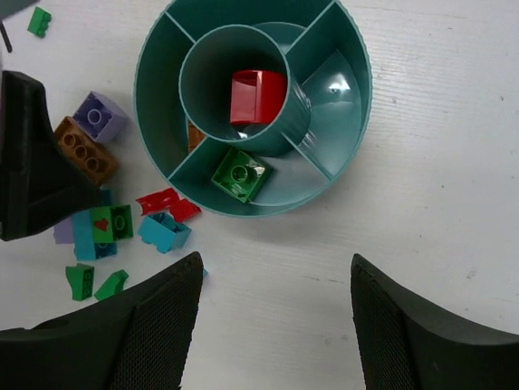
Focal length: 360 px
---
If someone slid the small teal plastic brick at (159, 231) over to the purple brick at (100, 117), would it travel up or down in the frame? up
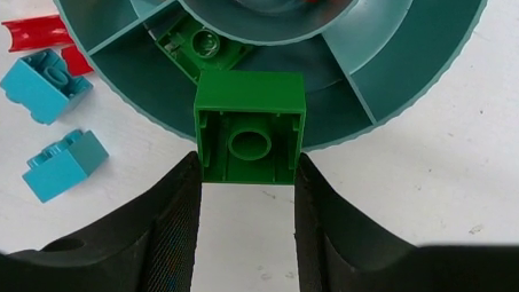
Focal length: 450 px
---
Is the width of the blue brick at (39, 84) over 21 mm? yes
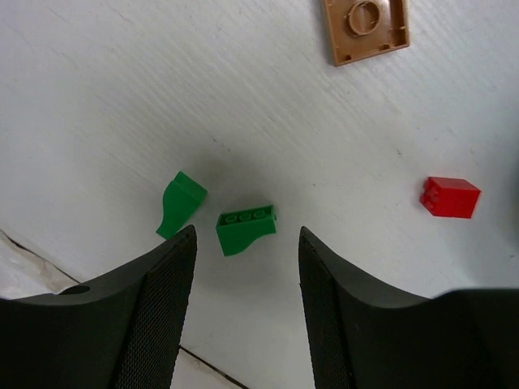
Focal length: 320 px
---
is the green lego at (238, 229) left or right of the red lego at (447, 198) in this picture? left
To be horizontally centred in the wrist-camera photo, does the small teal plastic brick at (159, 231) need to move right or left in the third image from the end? right
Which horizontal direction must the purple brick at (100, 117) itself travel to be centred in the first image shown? right
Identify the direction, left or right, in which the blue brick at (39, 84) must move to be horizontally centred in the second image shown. right
